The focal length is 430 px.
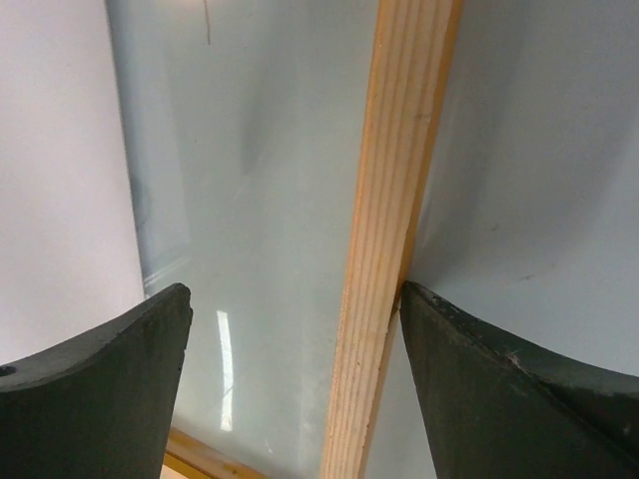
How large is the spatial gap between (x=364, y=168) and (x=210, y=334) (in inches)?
4.72

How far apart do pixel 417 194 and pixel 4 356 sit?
35.0cm

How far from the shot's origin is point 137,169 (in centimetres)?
17.8

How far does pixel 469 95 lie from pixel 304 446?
176 millimetres

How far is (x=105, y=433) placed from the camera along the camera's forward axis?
0.080 metres

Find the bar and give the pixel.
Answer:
[389, 200]

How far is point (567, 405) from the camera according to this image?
2.36 inches

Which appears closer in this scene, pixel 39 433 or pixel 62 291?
pixel 39 433

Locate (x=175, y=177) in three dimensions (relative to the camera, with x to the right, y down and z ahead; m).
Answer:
(-0.059, -0.025, 0.172)

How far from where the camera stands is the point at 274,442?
219mm

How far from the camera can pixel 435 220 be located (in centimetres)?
13.7

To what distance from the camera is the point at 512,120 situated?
11.7cm

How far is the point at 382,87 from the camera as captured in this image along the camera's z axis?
0.117 meters

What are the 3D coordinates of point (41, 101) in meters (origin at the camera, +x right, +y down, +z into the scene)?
(-0.125, -0.062, 0.184)

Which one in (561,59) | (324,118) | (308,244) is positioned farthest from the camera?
(308,244)

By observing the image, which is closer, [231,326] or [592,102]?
[592,102]

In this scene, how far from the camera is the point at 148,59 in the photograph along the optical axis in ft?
0.503

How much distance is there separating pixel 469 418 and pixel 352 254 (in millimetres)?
64
